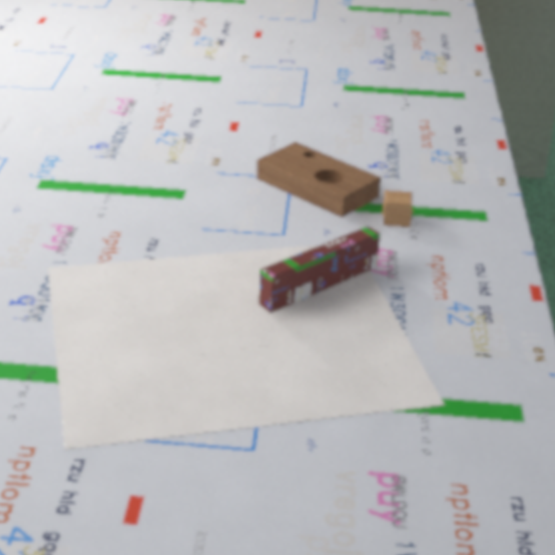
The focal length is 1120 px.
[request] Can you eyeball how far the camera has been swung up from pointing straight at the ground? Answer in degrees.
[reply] 57
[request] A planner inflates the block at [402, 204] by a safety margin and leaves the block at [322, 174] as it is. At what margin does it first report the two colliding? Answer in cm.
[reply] 2
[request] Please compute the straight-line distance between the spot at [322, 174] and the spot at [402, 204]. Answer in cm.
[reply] 11
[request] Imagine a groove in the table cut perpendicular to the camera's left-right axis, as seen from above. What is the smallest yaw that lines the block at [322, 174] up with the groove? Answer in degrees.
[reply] 50
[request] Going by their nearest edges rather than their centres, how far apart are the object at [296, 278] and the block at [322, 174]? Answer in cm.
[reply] 8
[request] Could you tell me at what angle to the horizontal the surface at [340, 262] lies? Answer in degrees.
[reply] 89
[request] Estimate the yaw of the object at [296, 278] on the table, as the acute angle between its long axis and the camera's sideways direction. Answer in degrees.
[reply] 39
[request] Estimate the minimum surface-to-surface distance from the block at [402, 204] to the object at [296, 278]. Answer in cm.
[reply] 7
